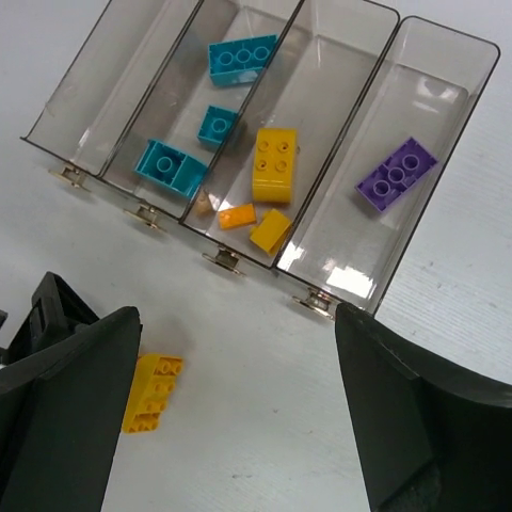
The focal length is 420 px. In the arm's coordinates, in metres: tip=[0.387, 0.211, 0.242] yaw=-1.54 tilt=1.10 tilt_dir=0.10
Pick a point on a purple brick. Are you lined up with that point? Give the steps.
Purple brick: pixel (397, 172)
Spot straight below the gripper: (280, 336)
Error right in the image ≈ 0.100 m
Error up in the image ≈ 0.129 m
Image right, in the arm's axes = (cos(yaw), sin(yaw)) = (cos(-1.54), sin(-1.54)) = (0.031, -1.000)
Image up, in the arm's axes = (-sin(yaw), cos(yaw)) = (1.000, 0.031)
Move = error right × image right + error up × image up = 0.100 × (0.031, -1.000) + 0.129 × (1.000, 0.031) = (0.132, -0.096) m
New position = tip + move = (0.387, 0.211) + (0.132, -0.096) = (0.519, 0.115) m
Distance to move = √(0.132² + (-0.096)²) = 0.163 m
Lined up (within 0.02 m)? 0.163 ≥ 0.02, so no
